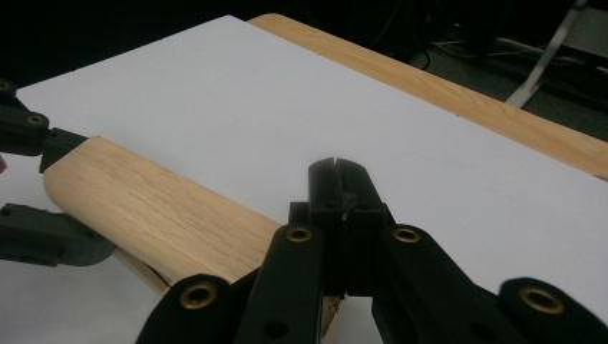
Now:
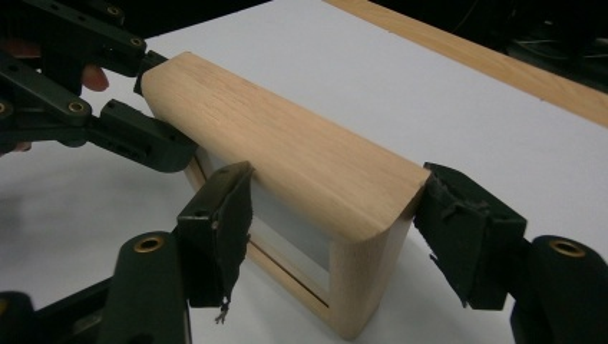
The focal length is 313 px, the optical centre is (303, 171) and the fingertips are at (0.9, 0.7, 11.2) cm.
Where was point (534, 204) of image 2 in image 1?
[445, 225]
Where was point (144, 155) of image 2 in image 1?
[55, 259]
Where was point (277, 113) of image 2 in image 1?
[202, 210]
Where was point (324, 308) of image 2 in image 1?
out of view
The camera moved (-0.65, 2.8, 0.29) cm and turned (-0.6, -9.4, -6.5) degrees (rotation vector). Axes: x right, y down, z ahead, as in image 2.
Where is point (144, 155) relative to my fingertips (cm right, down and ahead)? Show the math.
Same point in image 1: (55, 259)
Lens distortion: small
Corrected for the turn = (55, 259) rotated by (0.6, 9.4, 6.5) degrees = (123, 224)
Disparity in y = 224 − 155 = 69 px
Pixels from centre = 224 − 171 = 53 px
Depth = (focal length × move down − pixels from centre × move ahead) ÷ disparity = (313 × 2.8 − 53 × 0.29) ÷ 69 = (876.4 − 15.37) ÷ 69 = 861.03 ÷ 69 = 12.5 cm
Right of the camera = (x − centre x) × depth ÷ focal length = (144 − 303) × 12.5 ÷ 313 = -6.3 cm
Down from the camera = (y − centre y) × depth ÷ focal length = (155 − 171) × 12.5 ÷ 313 = -0.6 cm
From the fingertips = (right, down, depth) − fingertips = (-6.3, -0.6, 12.5) − (0.9, 0.7, 11.2) = (-7.2, -1.3, 1.3) cm
Between the fingers? no
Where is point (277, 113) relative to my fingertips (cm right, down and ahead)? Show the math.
Same point in image 1: (202, 210)
Lens distortion: small
Corrected for the turn = (202, 210) rotated by (0.6, 9.4, 6.5) degrees = (253, 197)
Disparity in y = 197 − 113 = 84 px
Pixels from centre = 197 − 171 = 26 px
Depth = (focal length × move down − pixels from centre × move ahead) ÷ disparity = (313 × 2.8 − 26 × 0.29) ÷ 84 = (876.4 − 7.54) ÷ 84 = 868.86 ÷ 84 = 10.3 cm
Right of the camera = (x − centre x) × depth ÷ focal length = (277 − 303) × 10.3 ÷ 313 = -0.9 cm
Down from the camera = (y − centre y) × depth ÷ focal length = (113 − 171) × 10.3 ÷ 313 = -1.9 cm
From the fingertips = (right, down, depth) − fingertips = (-0.9, -1.9, 10.3) − (0.9, 0.7, 11.2) = (-1.8, -2.6, -0.9) cm
Between the fingers? no
